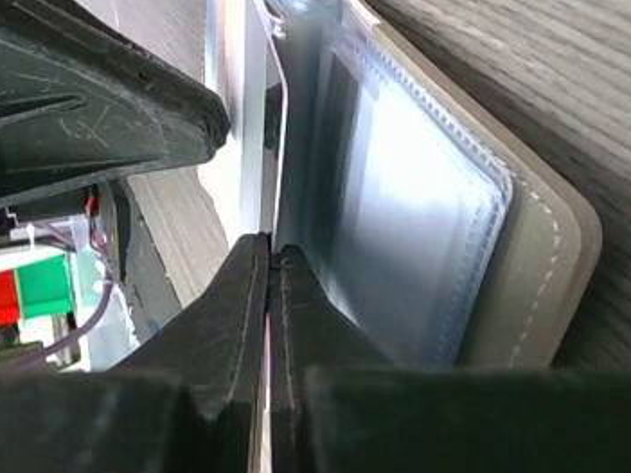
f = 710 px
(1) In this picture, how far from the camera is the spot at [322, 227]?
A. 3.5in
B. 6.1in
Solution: B. 6.1in
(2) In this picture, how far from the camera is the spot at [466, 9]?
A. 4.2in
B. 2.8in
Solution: A. 4.2in
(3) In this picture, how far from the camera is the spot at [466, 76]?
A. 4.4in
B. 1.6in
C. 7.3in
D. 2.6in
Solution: A. 4.4in
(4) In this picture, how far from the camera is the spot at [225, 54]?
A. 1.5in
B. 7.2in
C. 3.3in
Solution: B. 7.2in
